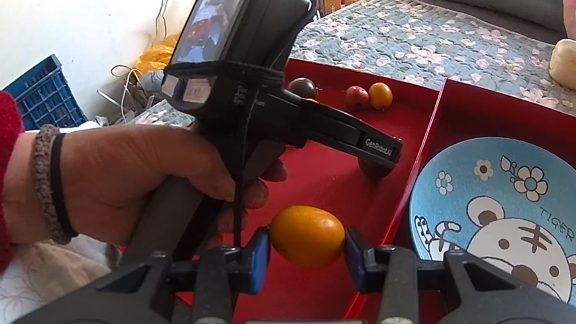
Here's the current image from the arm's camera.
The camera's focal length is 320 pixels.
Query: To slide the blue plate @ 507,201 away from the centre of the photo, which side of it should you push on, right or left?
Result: Left
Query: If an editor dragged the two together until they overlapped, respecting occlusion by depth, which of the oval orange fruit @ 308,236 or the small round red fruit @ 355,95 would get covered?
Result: The small round red fruit
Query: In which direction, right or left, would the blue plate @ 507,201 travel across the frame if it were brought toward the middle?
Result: Left
